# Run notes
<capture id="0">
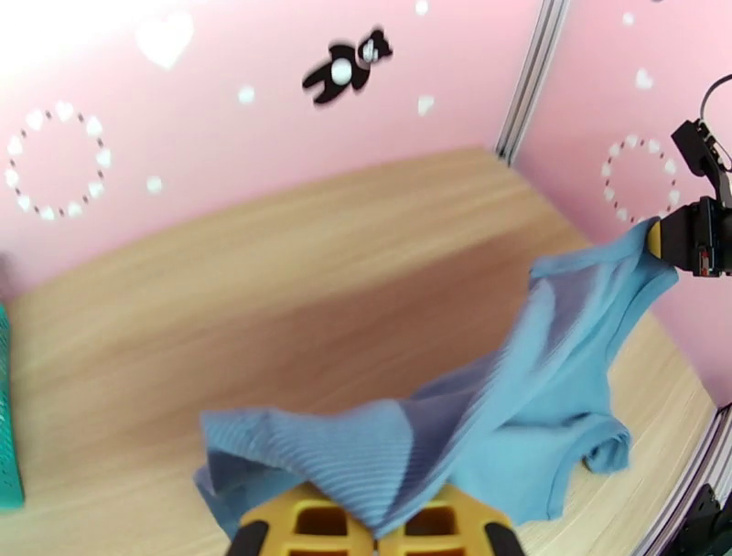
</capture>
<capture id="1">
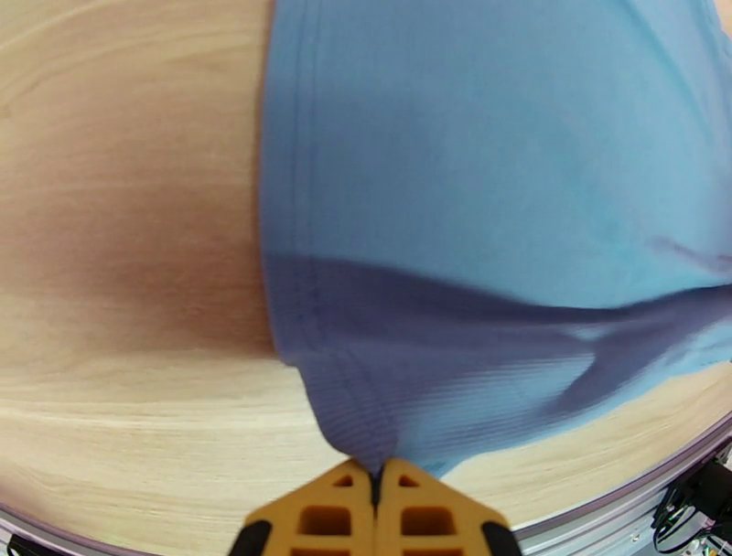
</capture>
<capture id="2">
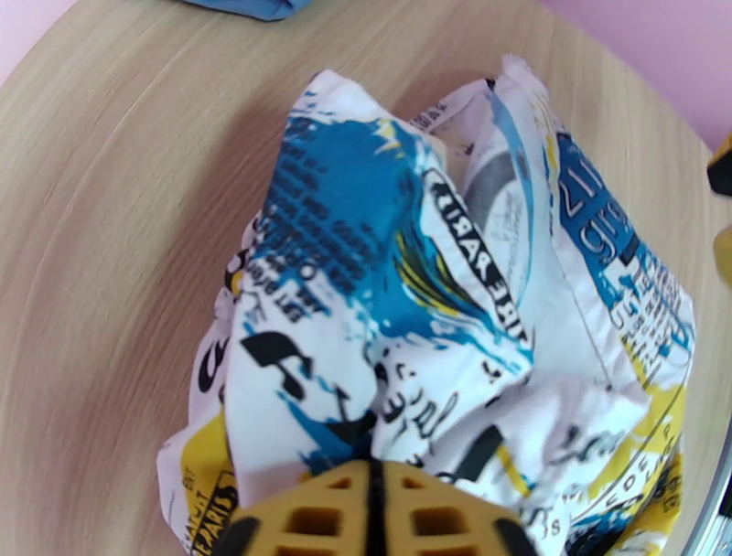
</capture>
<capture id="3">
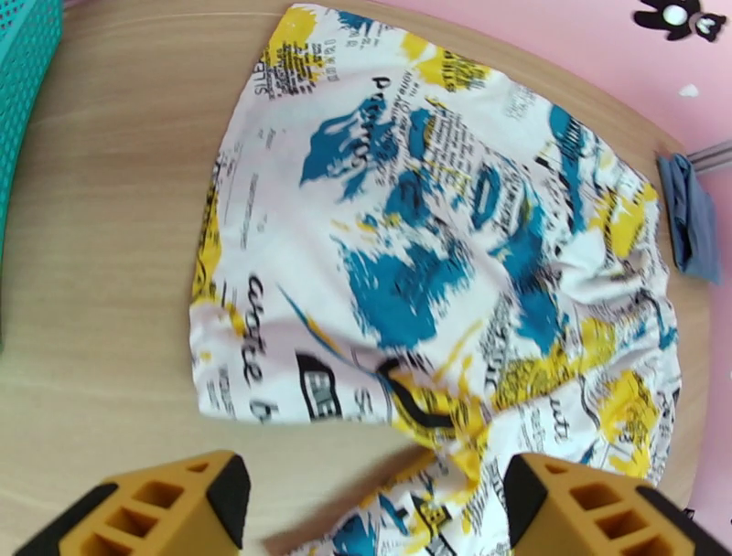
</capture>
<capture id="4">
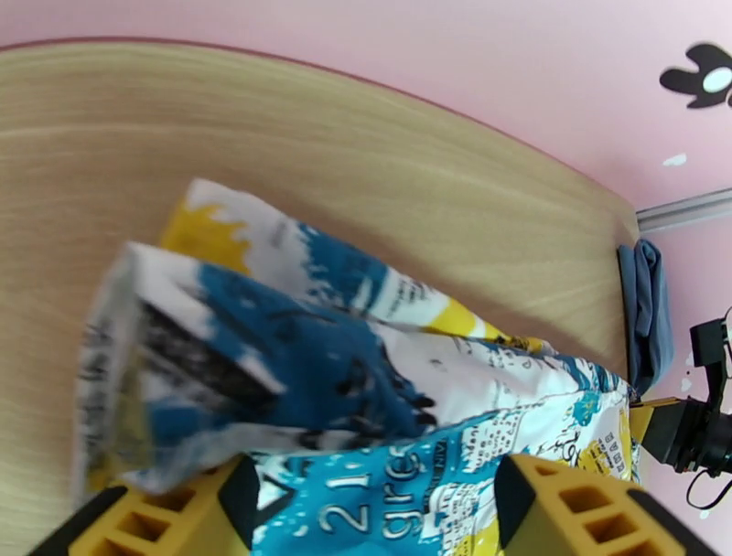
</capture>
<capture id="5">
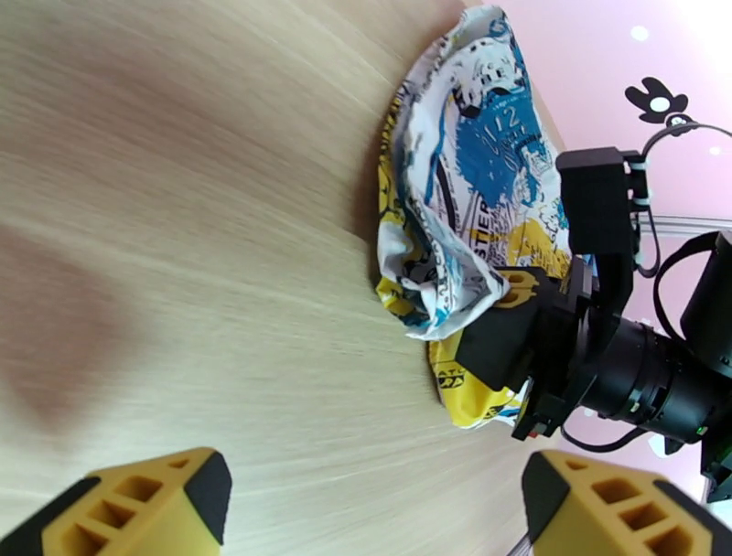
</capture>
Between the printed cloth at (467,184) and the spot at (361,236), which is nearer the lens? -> The spot at (361,236).
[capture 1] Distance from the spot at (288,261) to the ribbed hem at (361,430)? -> About 6.2 cm.
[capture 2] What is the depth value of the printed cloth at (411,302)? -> About 9.4 cm.
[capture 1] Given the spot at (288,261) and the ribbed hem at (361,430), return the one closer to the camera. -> The ribbed hem at (361,430).
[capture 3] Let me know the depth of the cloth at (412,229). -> About 26.8 cm.
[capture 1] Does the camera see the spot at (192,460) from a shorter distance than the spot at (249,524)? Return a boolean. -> False
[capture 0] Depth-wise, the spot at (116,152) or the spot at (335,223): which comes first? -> The spot at (116,152).
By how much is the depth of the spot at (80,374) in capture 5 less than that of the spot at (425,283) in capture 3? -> 17.5 cm.
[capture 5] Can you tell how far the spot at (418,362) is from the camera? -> About 23.4 cm.
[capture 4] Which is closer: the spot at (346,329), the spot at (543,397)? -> The spot at (346,329).
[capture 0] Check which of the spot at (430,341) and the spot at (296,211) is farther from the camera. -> The spot at (296,211).
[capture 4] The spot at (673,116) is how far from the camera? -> About 20.8 cm.
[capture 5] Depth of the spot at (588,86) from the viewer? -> About 38.7 cm.
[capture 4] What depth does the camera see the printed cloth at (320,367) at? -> About 8.5 cm.
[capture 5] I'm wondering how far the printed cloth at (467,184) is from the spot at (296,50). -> About 14.6 cm.
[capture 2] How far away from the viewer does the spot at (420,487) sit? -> About 7.5 cm.
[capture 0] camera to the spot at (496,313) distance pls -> About 47.3 cm.
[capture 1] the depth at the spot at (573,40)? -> About 13.7 cm.
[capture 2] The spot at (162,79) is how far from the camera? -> About 17.2 cm.
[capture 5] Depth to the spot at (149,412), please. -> About 11.2 cm.
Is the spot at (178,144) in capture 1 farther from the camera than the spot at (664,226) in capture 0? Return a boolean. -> False
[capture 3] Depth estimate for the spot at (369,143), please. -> About 26.3 cm.
